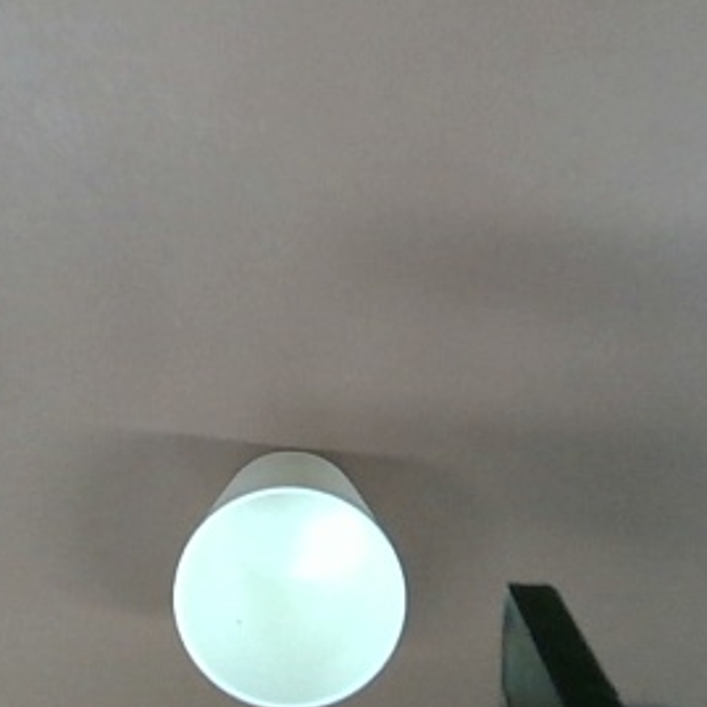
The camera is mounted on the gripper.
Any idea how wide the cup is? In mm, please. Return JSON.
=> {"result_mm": 76}
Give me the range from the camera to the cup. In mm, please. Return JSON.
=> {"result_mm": 346}
